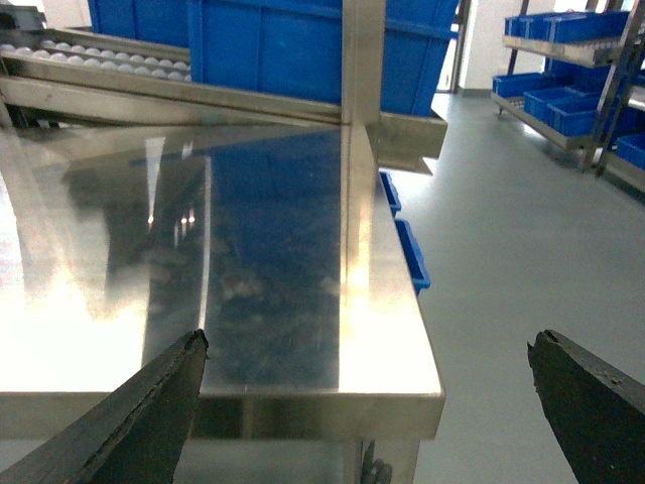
Q1. What's the distance to pixel (201,112) from the camera position?
a: 69.0 cm b: 104.1 cm c: 237.0 cm d: 157.1 cm
A1. a

Q2. Range to pixel (200,36)?
a: 26.3 cm b: 43.0 cm c: 115.4 cm d: 70.5 cm
A2. d

Q3. From the camera's point of view, is pixel (387,57) more than 200 cm away?
a: Yes b: No
A3. b

